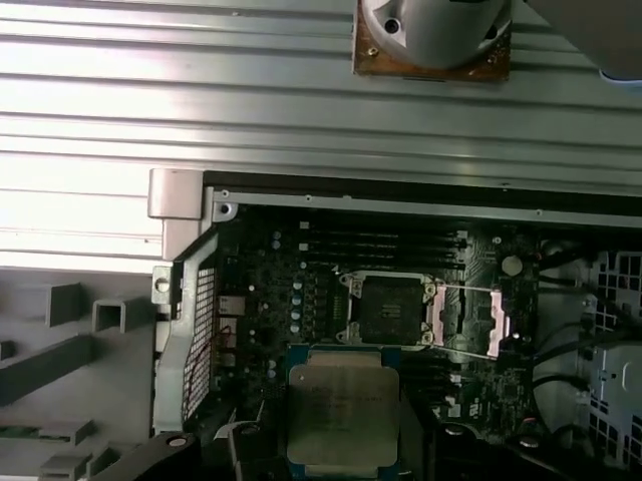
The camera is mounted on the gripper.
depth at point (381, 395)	15 cm
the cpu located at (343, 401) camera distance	15 cm
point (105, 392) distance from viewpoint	40 cm
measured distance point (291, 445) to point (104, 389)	33 cm
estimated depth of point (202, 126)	41 cm
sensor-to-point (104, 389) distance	40 cm
